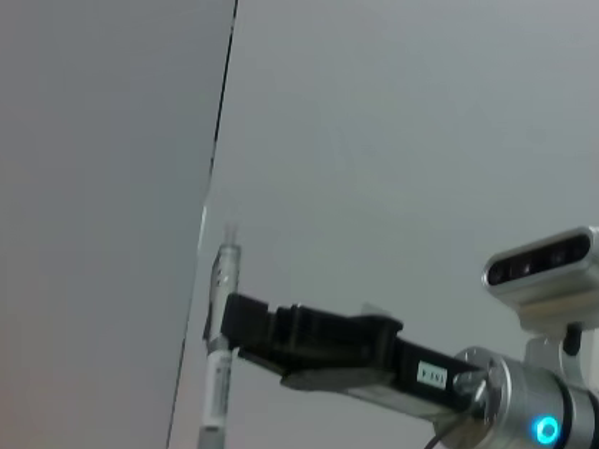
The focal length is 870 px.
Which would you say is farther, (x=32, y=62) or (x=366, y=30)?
(x=366, y=30)

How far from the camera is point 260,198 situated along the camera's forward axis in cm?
90.1

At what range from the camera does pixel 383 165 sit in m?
0.868

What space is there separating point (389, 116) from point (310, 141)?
0.275 ft

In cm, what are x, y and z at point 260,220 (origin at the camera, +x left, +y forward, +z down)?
(4.1, 89.8, -0.4)

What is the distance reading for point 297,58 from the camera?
907mm

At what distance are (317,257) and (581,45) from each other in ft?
1.051

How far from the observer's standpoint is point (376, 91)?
0.878m

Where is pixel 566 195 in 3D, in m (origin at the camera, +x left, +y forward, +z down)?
(-0.248, 0.814, -0.026)

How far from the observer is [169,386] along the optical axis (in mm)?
901

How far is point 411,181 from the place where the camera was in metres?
0.858

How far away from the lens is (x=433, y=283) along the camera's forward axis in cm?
84.0

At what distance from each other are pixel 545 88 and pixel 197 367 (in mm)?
442

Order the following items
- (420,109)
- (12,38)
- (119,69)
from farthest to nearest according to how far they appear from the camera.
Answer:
(420,109) → (119,69) → (12,38)

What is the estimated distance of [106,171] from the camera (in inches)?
29.53

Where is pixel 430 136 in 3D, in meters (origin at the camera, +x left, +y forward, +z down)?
(-0.128, 0.857, -0.086)

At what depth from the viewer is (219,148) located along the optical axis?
0.920 m

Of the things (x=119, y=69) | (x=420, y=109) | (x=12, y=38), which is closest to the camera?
(x=12, y=38)

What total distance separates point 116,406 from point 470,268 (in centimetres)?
35.7

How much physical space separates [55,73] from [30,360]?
222 millimetres

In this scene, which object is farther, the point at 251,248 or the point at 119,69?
the point at 251,248

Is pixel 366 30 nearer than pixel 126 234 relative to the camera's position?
No

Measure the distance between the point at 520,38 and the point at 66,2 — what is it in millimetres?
422
